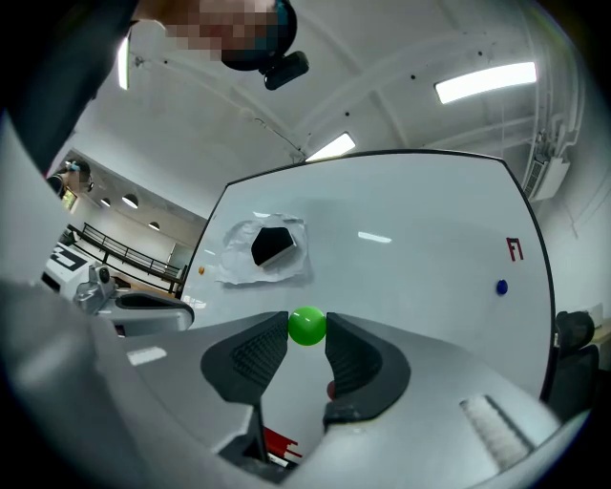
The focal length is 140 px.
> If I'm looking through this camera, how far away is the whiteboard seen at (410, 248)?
0.254 m
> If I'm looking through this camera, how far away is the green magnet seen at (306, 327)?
0.102 m
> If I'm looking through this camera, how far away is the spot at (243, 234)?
0.434 m
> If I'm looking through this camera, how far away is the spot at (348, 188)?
0.375 m
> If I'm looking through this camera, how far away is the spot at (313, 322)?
0.104 m
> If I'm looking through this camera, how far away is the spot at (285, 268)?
0.336 m
